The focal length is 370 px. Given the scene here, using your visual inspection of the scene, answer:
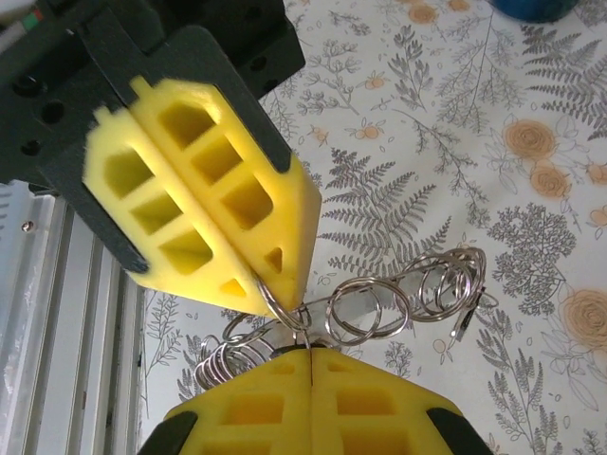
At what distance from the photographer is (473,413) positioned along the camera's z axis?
0.225 m

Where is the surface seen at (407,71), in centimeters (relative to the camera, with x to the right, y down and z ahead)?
(9.5, -14.6, 34.6)

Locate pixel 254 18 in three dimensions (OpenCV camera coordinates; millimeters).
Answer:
(-17, -67, 118)

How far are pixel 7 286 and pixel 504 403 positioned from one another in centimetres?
36.9

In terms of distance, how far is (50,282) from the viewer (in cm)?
28.8

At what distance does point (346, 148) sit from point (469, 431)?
0.277m

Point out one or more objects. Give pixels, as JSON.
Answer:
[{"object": "keyring", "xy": [398, 303]}]

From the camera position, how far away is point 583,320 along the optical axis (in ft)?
0.792

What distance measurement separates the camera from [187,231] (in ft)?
0.296

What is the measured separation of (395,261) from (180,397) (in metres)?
0.175

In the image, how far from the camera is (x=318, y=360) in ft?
0.270

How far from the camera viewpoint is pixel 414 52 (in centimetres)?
35.6

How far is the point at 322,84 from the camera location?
34.9 centimetres

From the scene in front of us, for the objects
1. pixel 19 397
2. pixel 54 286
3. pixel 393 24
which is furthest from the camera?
pixel 393 24

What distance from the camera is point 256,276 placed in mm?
92

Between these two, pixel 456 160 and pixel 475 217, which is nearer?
pixel 475 217

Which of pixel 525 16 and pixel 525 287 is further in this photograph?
pixel 525 16

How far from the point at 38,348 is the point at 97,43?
0.269 m
